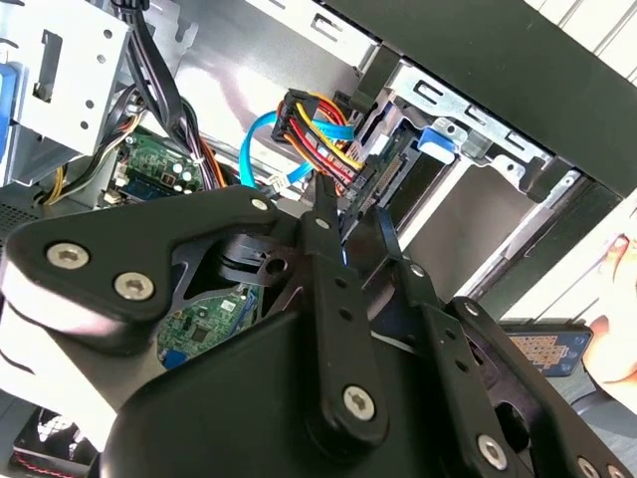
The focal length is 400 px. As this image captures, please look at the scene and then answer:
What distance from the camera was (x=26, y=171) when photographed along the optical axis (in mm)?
195

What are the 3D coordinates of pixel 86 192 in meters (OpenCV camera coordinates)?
(-0.209, -0.040, 0.354)

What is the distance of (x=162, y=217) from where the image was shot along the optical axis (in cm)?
8.8

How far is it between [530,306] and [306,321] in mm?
427

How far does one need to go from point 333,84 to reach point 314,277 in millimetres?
258

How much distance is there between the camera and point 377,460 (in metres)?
0.07

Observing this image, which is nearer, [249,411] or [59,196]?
[249,411]

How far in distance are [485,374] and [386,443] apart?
53 millimetres

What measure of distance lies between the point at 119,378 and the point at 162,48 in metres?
0.24

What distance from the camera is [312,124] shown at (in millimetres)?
171

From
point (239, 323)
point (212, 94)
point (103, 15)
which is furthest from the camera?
point (239, 323)

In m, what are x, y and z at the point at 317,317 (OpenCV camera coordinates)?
(0.000, 0.016, 0.080)

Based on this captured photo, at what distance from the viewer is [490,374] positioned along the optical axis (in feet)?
0.35

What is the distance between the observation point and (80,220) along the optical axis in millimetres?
76

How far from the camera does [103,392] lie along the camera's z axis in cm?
6.1

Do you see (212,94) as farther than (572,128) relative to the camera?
Yes

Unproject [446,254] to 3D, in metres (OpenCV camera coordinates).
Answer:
(0.090, 0.012, 0.276)

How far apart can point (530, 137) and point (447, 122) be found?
35 mm

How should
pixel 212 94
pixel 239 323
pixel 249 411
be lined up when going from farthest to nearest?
pixel 239 323, pixel 212 94, pixel 249 411

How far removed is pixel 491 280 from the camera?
201 mm

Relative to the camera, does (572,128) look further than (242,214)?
Yes

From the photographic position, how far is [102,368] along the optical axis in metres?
0.06

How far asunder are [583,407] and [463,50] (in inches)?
31.33
